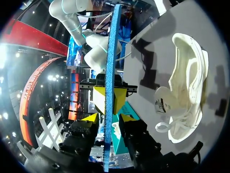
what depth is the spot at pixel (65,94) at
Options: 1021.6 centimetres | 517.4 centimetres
517.4 centimetres
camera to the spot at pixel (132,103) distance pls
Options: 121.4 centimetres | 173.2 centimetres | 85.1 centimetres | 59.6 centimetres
59.6 centimetres
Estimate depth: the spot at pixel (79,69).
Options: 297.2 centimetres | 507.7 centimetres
507.7 centimetres
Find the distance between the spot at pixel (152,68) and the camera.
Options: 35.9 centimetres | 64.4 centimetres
35.9 centimetres
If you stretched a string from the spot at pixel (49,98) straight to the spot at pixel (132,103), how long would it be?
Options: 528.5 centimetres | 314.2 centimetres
528.5 centimetres
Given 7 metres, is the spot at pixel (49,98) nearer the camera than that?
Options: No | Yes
Yes
